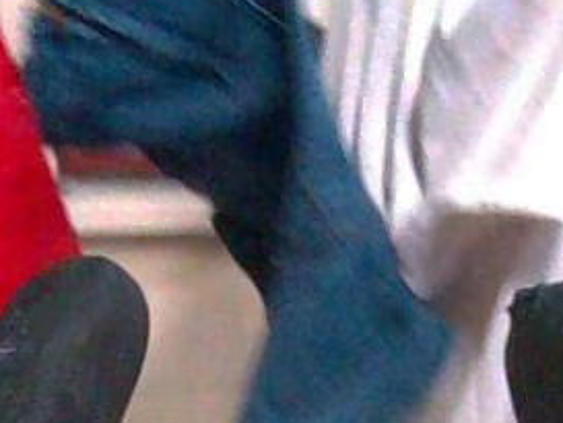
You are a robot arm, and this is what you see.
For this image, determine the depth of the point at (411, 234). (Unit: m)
0.444
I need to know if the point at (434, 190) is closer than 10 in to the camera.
no
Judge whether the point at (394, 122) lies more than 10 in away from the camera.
yes
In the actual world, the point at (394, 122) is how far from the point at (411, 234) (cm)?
6.3
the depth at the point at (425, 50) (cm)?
45.2
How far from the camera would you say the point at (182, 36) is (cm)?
43.6
